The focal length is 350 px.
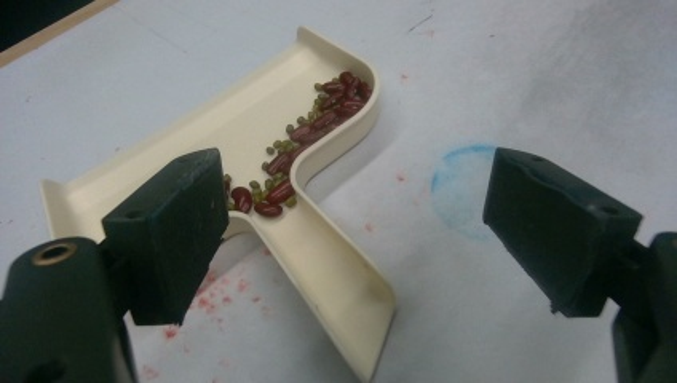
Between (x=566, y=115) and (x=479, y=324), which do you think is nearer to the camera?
(x=479, y=324)

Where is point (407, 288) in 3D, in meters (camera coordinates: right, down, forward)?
(0.027, 0.037, 0.134)

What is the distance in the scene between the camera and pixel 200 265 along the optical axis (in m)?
0.088

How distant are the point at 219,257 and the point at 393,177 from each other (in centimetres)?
8.8

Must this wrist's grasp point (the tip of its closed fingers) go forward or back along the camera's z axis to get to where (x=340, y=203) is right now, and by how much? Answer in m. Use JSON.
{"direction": "forward", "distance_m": 0.054}

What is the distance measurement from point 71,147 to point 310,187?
172 mm

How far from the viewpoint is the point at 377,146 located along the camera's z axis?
0.176 m

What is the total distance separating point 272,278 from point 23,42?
16.70 inches

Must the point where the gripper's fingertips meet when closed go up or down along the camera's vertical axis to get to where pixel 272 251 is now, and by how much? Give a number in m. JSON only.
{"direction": "down", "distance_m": 0.029}

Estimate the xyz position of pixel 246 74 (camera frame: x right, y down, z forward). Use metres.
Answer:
(-0.062, -0.079, 0.232)

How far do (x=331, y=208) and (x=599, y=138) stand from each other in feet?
0.409

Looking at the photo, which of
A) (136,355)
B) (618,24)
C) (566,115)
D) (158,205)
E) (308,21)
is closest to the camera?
(158,205)

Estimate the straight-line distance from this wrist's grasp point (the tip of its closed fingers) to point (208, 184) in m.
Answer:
0.042

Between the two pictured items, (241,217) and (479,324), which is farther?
(241,217)

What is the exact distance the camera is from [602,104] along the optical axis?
16.4cm

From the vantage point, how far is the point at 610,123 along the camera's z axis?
0.516 ft

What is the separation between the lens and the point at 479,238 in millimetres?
140

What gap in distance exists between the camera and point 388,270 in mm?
139

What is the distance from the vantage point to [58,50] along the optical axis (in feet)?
1.001

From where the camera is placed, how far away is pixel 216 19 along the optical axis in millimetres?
281

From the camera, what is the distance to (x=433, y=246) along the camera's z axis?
14.1 cm

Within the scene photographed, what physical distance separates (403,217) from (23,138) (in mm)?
269

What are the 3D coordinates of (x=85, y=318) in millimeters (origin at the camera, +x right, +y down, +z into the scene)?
(-39, 19, 53)

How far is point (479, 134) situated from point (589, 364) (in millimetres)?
102

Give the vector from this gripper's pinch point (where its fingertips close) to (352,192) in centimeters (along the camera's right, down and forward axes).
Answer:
(0.2, 0.5, 5.6)

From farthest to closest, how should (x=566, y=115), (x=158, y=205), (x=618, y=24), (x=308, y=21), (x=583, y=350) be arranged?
(x=308, y=21)
(x=618, y=24)
(x=566, y=115)
(x=583, y=350)
(x=158, y=205)

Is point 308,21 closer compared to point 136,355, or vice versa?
point 136,355
